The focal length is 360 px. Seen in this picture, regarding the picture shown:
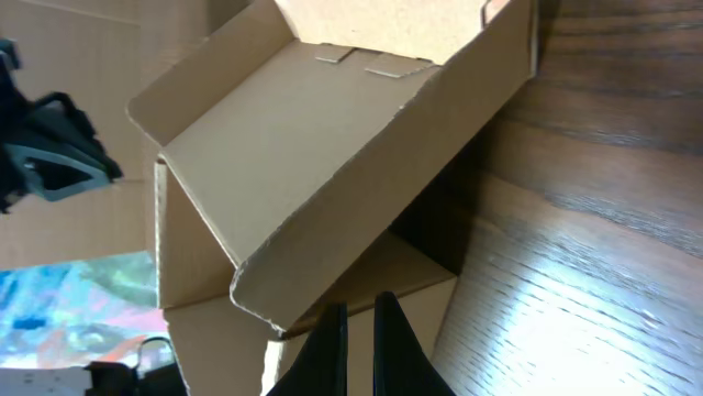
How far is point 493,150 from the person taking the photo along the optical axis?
0.157m

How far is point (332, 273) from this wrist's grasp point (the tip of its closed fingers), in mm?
23

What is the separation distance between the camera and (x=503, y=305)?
0.159m

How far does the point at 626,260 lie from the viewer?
0.398 ft

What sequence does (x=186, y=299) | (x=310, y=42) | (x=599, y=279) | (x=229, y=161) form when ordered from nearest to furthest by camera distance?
1. (x=599, y=279)
2. (x=229, y=161)
3. (x=310, y=42)
4. (x=186, y=299)

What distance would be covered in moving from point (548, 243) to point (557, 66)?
2.69 inches

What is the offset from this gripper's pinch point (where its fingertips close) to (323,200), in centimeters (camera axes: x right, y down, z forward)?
(-0.7, -3.4, 0.4)

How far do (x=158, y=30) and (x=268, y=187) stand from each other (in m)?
0.668

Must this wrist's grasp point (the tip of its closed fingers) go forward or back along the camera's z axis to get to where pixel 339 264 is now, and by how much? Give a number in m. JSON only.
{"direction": "forward", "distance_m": 0.021}

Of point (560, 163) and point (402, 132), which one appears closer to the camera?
point (402, 132)

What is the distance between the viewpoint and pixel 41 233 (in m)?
0.844

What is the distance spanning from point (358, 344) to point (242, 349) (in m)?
0.168

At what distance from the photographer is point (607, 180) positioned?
0.124 meters

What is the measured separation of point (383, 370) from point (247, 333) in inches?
10.21

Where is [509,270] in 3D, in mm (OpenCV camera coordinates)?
(71, 32, 156)

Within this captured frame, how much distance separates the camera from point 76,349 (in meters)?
0.964

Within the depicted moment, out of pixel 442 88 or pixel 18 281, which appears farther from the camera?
pixel 18 281

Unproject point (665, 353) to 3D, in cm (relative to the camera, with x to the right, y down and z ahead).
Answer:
(10.3, 5.1, 11.5)

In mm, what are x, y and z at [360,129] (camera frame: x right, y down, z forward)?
(6, -31, 164)

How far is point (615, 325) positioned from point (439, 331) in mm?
83

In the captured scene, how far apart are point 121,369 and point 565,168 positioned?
63.1 cm

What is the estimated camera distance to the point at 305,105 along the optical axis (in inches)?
7.82

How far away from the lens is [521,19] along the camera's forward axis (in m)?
0.121

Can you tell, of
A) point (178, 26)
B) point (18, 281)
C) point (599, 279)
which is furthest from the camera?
point (18, 281)

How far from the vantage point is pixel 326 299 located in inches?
5.49

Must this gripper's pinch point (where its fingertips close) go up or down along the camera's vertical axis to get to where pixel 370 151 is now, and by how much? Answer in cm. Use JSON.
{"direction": "up", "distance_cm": 4.8}
